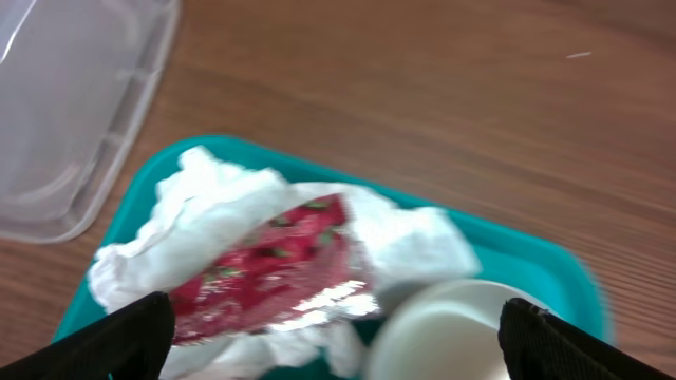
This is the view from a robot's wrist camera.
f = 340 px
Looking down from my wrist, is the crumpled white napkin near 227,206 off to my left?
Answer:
Yes
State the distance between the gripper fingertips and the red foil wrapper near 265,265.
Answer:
It's 8.7 cm.
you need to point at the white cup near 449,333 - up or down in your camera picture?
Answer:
Head down to aim at the white cup near 449,333.
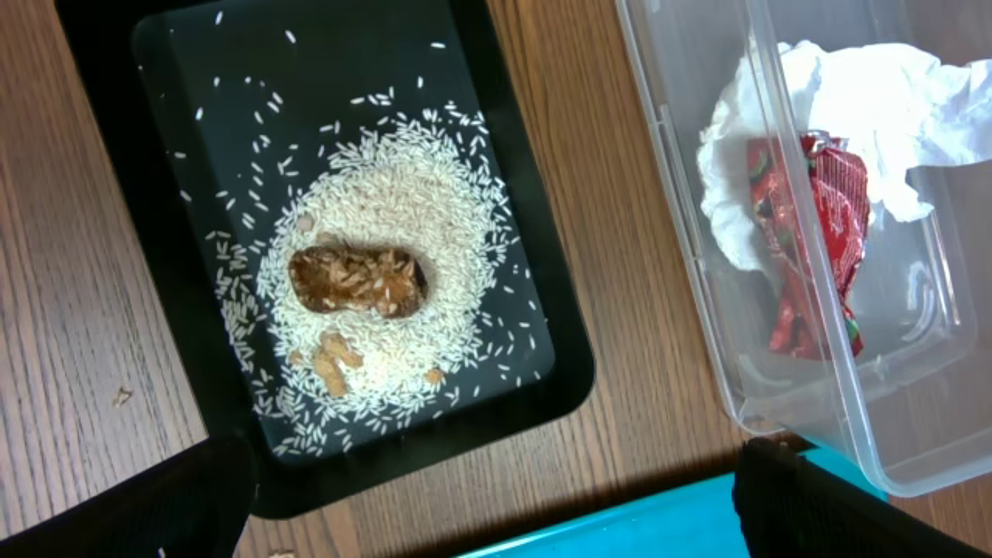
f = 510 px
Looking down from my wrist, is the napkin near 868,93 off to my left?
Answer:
No
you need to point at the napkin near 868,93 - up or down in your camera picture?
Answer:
Head up to aim at the napkin near 868,93.
